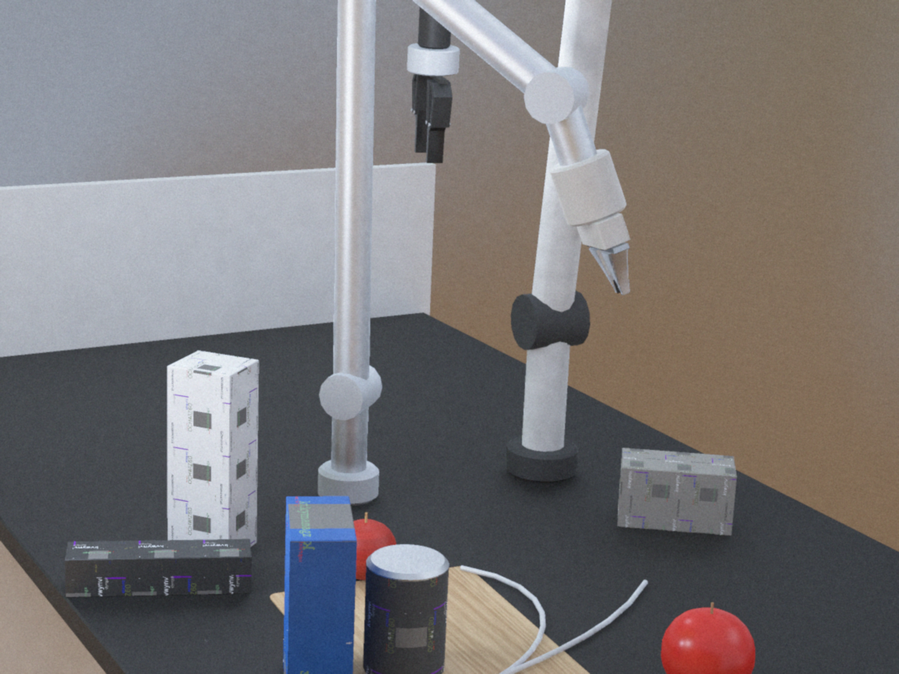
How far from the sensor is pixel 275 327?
2670 millimetres

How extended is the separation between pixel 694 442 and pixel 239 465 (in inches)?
104.37

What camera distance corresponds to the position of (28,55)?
17.921 ft

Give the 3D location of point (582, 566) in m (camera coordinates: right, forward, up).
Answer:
(0.140, 1.825, -0.242)

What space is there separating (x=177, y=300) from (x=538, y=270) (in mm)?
759

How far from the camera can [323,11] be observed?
4727 millimetres

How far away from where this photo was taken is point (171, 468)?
178.7cm

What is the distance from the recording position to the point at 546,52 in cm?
433.0

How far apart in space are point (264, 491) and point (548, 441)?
0.341 metres

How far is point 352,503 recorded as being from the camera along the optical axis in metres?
1.960

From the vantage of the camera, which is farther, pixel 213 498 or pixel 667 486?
pixel 667 486

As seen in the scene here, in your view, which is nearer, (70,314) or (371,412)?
(371,412)

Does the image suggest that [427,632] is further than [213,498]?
No

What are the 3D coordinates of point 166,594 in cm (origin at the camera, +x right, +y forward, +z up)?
(-27.9, 171.0, -25.4)

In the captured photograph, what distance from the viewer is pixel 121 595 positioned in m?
1.704

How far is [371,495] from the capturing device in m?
1.971

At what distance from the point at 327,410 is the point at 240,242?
719mm
